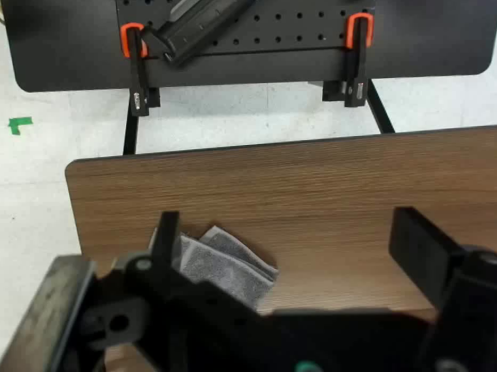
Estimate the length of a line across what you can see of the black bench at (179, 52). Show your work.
Actual size ≈ 61.1 cm
Endpoints: (10, 52), (493, 52)
Size in pixels = 493 - 10 = 483 px
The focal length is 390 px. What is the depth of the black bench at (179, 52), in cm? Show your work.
Depth = focal length * actual size / size in pixels = 390 * 61.1 / 483 = 49.3 cm
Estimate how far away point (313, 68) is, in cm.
50.2
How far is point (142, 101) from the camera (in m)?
0.481
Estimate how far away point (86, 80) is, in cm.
50.5
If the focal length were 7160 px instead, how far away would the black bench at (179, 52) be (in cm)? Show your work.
Depth = focal length * actual size / size in pixels = 7160 * 61.1 / 483 = 905.7 cm
